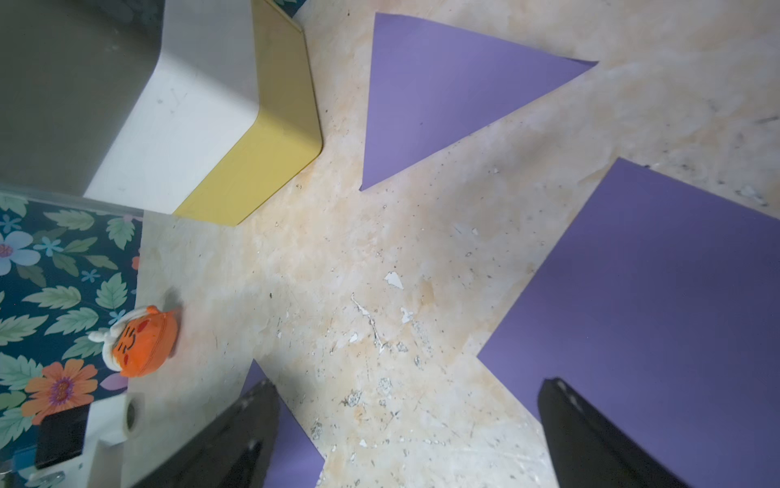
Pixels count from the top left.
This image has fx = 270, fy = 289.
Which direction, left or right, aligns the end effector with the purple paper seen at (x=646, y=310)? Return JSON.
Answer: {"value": "right"}
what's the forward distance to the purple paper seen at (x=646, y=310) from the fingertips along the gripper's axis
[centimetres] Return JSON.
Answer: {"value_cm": 5.0}
